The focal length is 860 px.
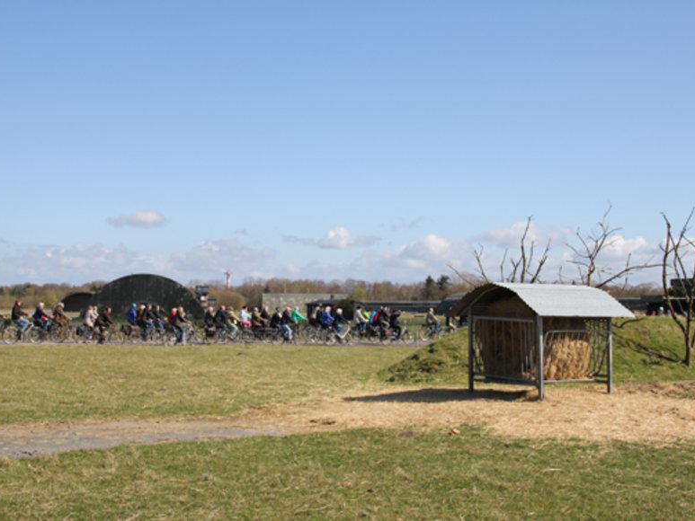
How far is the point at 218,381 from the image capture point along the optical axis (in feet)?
70.1

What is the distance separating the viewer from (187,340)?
124 ft

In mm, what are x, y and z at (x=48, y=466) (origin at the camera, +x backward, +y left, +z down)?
(-10623, 3669, 2529)

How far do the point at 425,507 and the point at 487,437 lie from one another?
13.8 feet

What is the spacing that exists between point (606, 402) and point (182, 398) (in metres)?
8.44

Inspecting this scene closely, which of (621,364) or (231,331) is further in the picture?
(231,331)

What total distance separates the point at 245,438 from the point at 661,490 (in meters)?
5.98

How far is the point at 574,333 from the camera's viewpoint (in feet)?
57.5

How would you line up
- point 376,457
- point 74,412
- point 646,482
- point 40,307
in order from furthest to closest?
point 40,307 → point 74,412 → point 376,457 → point 646,482

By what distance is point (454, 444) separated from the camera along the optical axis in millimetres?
11887

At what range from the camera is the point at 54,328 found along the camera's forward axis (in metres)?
37.7

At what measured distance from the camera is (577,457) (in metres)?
10.8

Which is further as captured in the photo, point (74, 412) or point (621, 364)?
point (621, 364)

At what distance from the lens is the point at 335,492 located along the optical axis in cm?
911

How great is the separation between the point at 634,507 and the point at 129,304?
64.7 meters

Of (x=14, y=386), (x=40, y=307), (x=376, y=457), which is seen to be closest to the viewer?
(x=376, y=457)

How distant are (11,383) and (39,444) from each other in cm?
870

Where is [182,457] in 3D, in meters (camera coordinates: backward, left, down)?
(-11.10, 2.12, 2.53)

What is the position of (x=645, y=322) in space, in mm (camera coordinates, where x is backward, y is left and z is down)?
(-25697, -8897, 1837)

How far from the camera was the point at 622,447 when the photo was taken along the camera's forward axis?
11.4m

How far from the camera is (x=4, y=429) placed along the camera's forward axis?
13848 mm

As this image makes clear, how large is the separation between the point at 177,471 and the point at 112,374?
1333 cm

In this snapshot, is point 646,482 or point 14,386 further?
point 14,386
